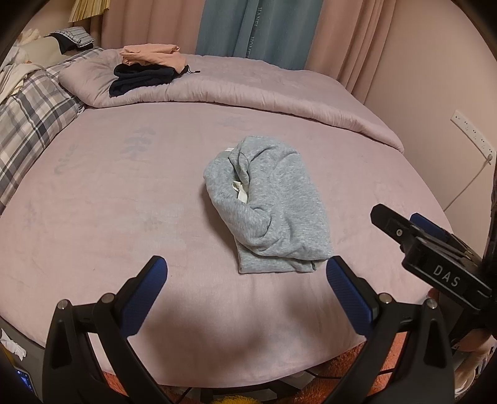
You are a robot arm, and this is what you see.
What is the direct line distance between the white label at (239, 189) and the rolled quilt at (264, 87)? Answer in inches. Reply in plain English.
The distance of the white label at (239, 189) from the rolled quilt at (264, 87) is about 24.8 in.

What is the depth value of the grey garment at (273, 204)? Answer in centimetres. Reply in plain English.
In this image, the depth of the grey garment at (273, 204) is roughly 26.8 cm.

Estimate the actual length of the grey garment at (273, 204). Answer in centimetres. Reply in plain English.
The estimate for the length of the grey garment at (273, 204) is 23.2 cm.

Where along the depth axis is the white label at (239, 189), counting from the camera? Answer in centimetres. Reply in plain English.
The white label at (239, 189) has a depth from the camera of 28.0 cm.

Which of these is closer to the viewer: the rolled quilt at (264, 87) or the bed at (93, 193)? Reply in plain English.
Between the rolled quilt at (264, 87) and the bed at (93, 193), the lens is nearest to the bed.

